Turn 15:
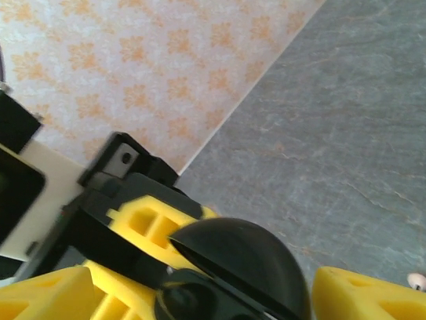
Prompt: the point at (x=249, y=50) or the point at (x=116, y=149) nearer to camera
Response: point at (x=116, y=149)

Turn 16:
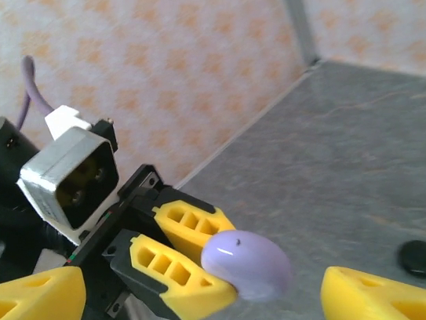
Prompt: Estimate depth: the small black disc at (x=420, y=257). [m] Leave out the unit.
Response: 0.390

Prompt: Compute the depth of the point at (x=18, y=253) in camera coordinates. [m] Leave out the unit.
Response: 0.249

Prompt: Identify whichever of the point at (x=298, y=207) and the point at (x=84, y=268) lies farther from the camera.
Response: point at (x=298, y=207)

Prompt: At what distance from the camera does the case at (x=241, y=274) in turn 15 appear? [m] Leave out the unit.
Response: 0.074

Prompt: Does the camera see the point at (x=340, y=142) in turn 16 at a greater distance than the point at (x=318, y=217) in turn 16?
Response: yes

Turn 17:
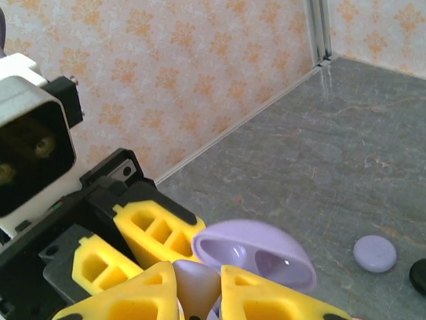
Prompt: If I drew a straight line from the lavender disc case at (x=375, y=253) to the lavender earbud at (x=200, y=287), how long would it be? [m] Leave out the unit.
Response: 0.388

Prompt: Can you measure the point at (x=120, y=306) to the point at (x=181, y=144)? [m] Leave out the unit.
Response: 0.699

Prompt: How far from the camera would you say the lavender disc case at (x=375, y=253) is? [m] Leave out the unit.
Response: 0.398

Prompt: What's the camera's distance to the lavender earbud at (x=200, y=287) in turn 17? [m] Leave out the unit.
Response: 0.085

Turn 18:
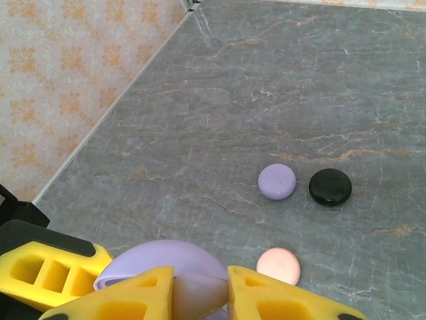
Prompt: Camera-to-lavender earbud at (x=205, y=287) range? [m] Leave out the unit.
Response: 0.087

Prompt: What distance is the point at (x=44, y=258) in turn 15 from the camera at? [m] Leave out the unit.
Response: 0.126

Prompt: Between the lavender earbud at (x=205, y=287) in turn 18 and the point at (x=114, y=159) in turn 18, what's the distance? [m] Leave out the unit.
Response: 0.506

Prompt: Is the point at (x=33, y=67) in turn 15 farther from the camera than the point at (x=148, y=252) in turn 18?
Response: yes

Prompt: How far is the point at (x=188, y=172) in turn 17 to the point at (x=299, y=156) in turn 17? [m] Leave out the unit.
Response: 0.235

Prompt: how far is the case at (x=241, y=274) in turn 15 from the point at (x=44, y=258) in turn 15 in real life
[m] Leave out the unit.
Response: 0.095

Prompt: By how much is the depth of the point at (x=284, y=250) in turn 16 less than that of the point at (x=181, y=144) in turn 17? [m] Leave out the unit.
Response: 0.259

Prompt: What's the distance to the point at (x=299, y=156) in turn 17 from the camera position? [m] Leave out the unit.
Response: 0.585

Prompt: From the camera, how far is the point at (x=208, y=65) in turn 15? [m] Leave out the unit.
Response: 0.671

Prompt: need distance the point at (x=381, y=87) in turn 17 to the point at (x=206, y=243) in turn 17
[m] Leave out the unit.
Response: 0.647

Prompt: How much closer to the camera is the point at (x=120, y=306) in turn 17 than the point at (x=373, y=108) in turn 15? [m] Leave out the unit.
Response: 0.356

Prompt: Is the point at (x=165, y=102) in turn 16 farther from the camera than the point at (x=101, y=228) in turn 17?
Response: yes

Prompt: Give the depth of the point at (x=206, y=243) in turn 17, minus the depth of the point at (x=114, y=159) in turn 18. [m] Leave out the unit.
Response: -0.437

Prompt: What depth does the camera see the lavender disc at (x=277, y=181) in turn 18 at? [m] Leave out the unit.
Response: 0.404

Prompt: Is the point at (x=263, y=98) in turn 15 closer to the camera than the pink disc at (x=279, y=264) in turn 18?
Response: no

